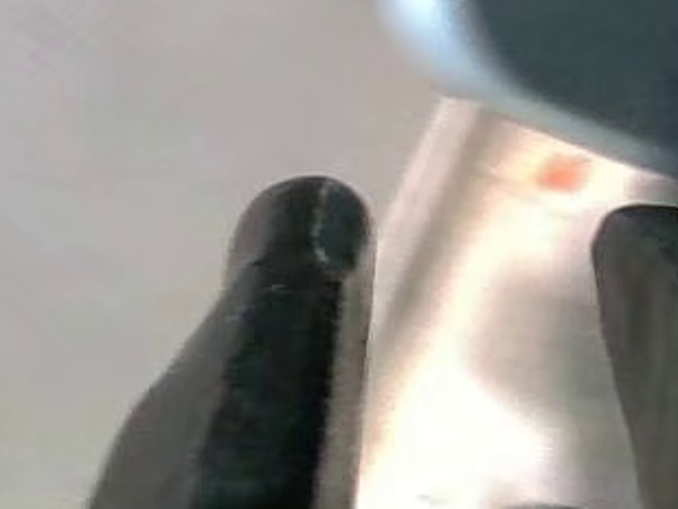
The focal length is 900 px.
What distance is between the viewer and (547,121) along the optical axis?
230 mm

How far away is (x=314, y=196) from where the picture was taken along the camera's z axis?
95 mm

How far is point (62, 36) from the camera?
0.901 meters

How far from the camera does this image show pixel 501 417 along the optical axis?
0.988 meters

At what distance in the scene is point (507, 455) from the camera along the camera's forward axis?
0.960 meters

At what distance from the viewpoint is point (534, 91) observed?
0.735 ft

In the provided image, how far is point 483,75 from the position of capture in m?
0.226

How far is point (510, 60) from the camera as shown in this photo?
0.738ft
